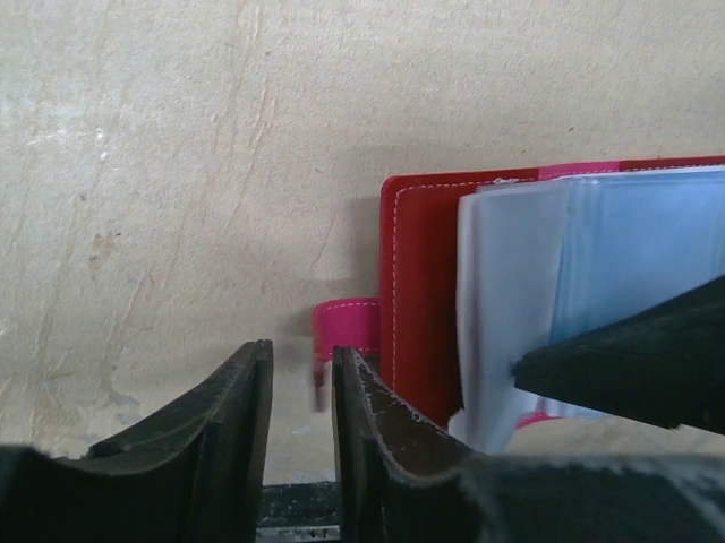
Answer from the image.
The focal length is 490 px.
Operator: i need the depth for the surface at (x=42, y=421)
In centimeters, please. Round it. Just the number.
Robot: 16
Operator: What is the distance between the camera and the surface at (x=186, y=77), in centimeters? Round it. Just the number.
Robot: 15
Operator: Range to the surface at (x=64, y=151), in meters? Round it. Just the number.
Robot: 0.14
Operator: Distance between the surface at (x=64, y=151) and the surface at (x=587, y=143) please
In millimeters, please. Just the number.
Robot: 180
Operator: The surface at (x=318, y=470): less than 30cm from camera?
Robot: Yes.
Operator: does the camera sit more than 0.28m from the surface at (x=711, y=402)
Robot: No.
